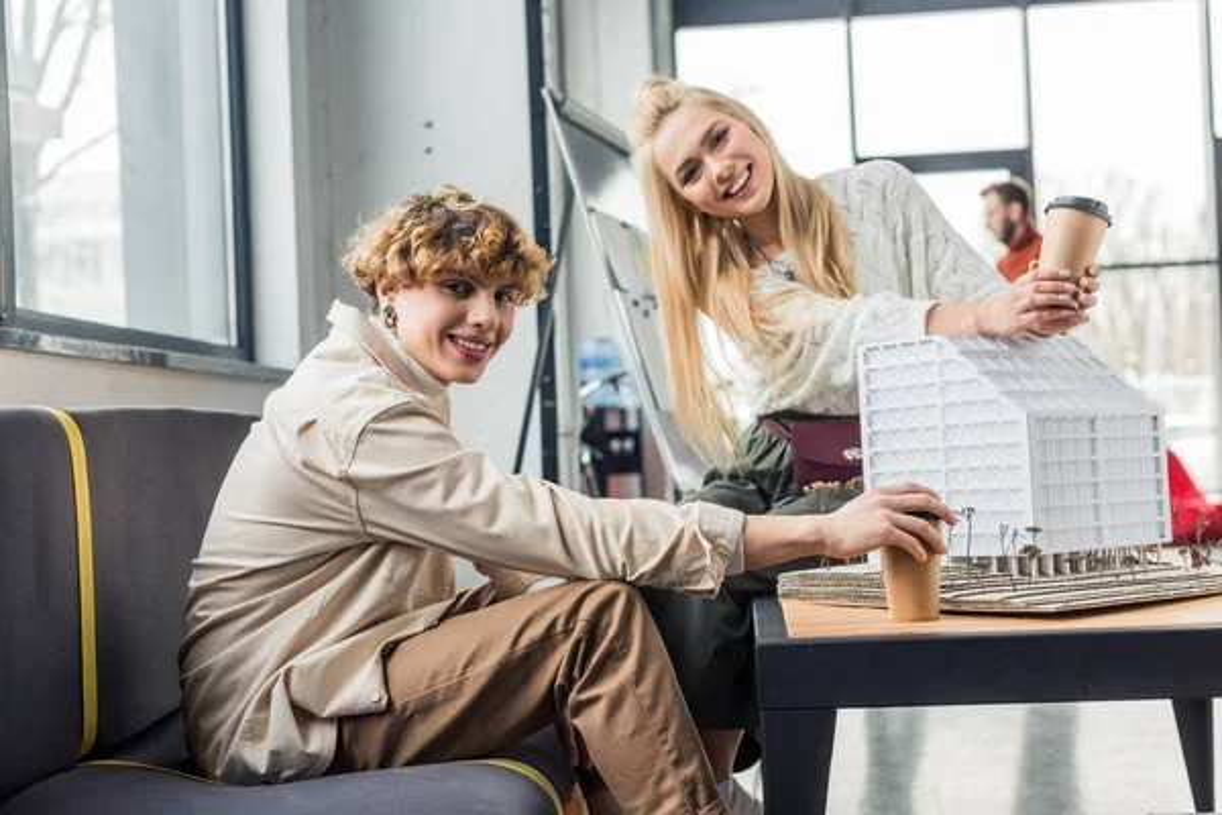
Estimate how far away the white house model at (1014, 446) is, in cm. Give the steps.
Edges: (860, 446), (1166, 446)
Physical span ≈ 30.1 cm
Span in the image = 1166 − 860 = 306 px
Focal length ≈ 1410 px
Depth = focal length × physical span ÷ span in the image = 1410 × 30.1 ÷ 306 = 138.7 cm
